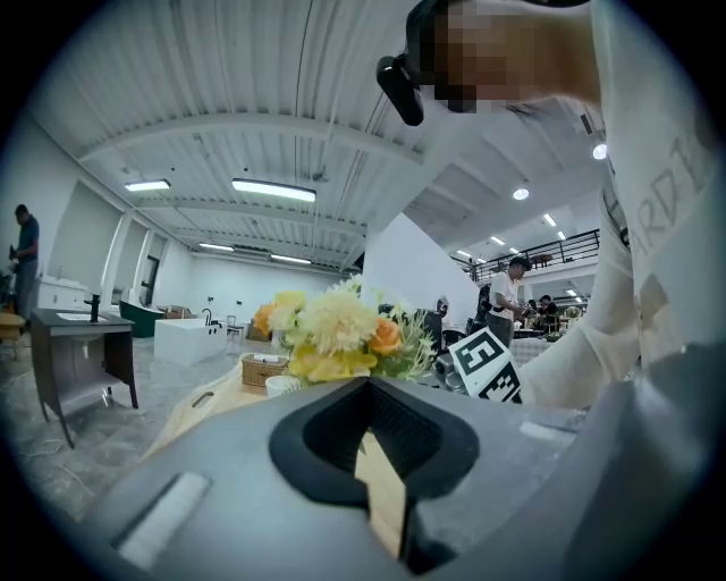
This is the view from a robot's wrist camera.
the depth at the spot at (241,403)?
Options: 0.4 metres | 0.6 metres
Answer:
0.4 metres
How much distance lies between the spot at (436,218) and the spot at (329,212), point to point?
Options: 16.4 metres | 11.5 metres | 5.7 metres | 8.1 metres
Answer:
5.7 metres
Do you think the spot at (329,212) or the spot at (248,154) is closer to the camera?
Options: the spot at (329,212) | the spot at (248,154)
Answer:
the spot at (248,154)
